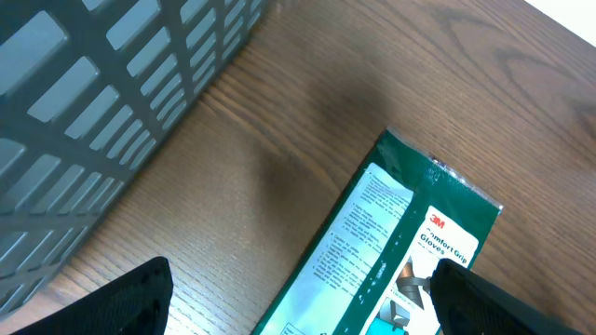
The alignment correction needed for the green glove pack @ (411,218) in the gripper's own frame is 4.1 inches right and 3.6 inches down.
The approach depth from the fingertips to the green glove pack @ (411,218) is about 6.3 inches.
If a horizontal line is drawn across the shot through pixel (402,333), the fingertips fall above it.
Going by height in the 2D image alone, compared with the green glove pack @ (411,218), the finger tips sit lower.
